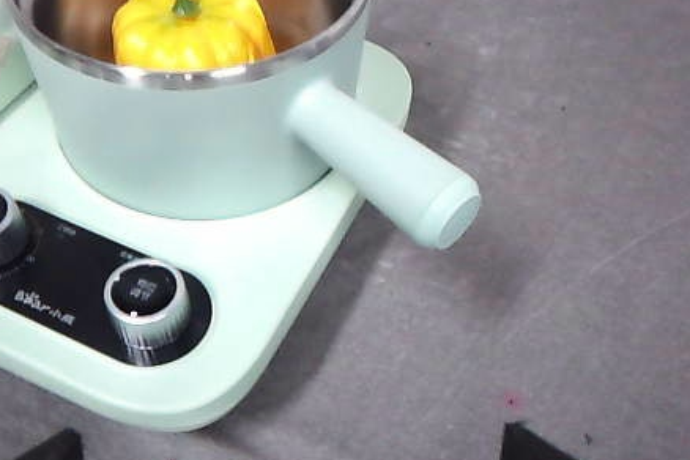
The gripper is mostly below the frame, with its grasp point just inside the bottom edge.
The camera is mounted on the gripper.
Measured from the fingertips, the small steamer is 0.187 m away.
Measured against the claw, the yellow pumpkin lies left.
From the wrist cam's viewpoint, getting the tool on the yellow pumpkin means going up.
